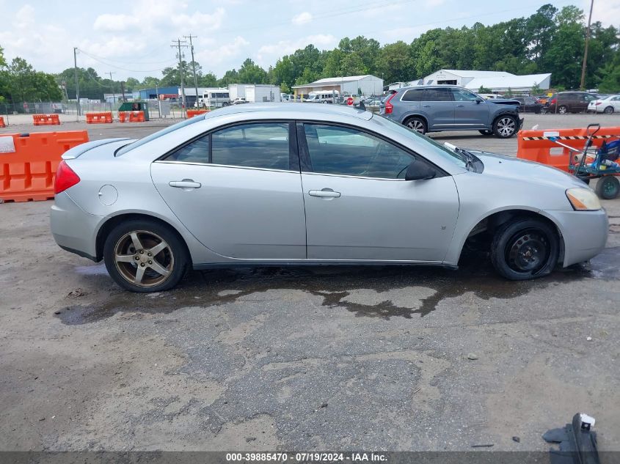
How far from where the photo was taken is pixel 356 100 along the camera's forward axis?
163ft

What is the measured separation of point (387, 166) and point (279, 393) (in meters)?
2.18

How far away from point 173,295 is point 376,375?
216 cm

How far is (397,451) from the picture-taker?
2.62 metres

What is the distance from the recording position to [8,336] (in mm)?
4004

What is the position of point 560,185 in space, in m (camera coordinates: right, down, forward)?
(2.17, -0.40, 4.52)

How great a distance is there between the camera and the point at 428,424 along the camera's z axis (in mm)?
2809

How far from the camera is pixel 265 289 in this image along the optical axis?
15.5 feet

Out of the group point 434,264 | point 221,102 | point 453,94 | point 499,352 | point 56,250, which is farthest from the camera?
point 221,102

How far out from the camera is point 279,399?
3055 millimetres

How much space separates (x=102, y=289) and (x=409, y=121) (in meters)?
14.1

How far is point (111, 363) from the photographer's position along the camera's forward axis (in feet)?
11.7

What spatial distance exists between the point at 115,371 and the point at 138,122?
40.4 m

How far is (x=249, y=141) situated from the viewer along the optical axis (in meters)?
4.48

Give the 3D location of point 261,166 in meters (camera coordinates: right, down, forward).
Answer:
(-0.41, -0.55, 4.41)

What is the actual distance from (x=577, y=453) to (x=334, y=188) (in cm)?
255

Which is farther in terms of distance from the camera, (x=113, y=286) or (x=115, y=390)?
(x=113, y=286)

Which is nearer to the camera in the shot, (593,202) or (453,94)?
(593,202)

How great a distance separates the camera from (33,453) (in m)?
2.70

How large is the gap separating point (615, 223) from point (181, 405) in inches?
233

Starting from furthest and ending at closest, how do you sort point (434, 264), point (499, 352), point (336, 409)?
point (434, 264)
point (499, 352)
point (336, 409)

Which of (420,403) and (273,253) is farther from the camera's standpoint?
(273,253)

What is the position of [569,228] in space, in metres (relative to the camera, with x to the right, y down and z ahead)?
(2.21, -0.03, 4.43)
